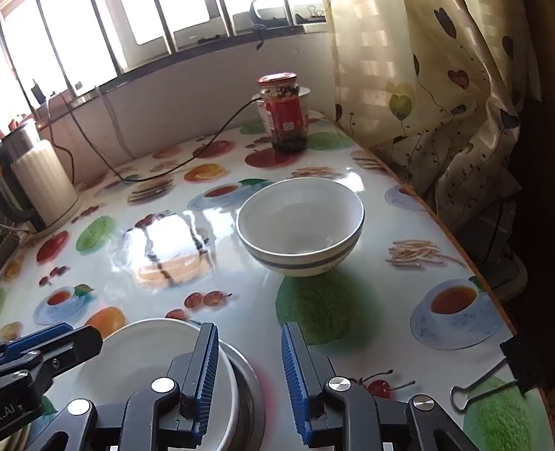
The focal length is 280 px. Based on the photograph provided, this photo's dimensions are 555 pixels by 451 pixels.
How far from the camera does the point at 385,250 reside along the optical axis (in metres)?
0.271

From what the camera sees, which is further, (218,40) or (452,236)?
(218,40)

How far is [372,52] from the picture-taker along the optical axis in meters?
0.446

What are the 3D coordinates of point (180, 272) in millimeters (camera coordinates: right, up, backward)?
(-107, -51, -297)

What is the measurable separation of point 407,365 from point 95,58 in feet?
2.689

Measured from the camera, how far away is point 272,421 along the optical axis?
0.532 ft

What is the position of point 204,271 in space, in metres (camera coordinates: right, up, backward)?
(-0.078, -0.049, -0.292)

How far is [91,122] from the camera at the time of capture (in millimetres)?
571

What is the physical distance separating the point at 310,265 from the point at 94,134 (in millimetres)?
677

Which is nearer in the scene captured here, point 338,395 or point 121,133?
point 338,395

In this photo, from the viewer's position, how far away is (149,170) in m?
0.564

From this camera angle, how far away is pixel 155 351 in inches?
5.91

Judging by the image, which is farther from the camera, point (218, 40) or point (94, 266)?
point (218, 40)

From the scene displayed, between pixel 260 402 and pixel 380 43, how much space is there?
22.13 inches

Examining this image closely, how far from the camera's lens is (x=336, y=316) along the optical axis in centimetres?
22.4

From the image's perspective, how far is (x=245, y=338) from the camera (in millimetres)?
221

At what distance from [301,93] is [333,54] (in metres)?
0.150
